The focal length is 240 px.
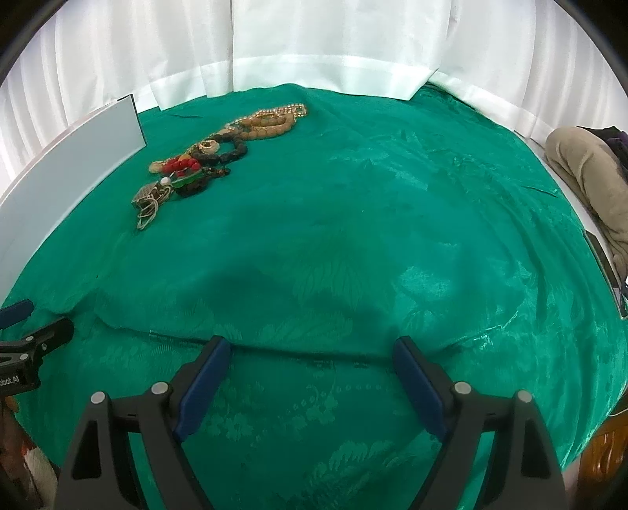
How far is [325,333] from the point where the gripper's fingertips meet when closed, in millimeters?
22

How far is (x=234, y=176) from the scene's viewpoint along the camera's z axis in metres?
0.186

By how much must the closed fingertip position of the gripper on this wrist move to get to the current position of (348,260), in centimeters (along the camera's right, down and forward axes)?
(1.8, -4.2, 0.3)

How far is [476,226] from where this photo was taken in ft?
0.496

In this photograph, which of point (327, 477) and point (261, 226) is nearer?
point (327, 477)

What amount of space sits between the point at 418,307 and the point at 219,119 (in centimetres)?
33.9

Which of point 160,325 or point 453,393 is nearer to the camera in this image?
point 453,393

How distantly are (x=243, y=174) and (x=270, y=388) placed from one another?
0.165m

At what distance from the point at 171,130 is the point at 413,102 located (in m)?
0.428

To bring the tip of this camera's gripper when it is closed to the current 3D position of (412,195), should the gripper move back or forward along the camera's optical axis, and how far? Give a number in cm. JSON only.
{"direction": "forward", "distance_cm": 3.9}

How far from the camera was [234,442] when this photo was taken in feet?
0.261

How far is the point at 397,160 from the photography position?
0.653 feet

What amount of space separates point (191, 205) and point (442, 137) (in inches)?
11.79

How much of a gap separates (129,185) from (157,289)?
0.155 m

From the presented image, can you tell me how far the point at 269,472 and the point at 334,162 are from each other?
21.7 cm

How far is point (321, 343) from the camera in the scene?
10.6 cm

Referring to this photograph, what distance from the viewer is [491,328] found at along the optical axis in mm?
105

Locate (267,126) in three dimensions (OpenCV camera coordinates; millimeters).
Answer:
(-55, -174, 251)

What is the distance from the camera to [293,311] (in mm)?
115

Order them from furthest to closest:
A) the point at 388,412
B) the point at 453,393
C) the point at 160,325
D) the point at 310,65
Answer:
the point at 310,65 > the point at 160,325 > the point at 388,412 > the point at 453,393

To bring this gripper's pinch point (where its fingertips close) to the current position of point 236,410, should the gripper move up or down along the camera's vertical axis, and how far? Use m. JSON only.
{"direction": "down", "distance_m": 0.023}

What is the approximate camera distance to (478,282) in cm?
12.2

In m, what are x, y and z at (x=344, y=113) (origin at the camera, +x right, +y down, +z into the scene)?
(0.041, -0.205, 0.267)

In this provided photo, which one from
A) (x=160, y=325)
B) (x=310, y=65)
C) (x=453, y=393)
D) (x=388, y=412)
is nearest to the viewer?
(x=453, y=393)

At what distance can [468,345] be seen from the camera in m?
0.102

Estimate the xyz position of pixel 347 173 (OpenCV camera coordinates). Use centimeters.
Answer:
(2.8, -7.8, 18.4)
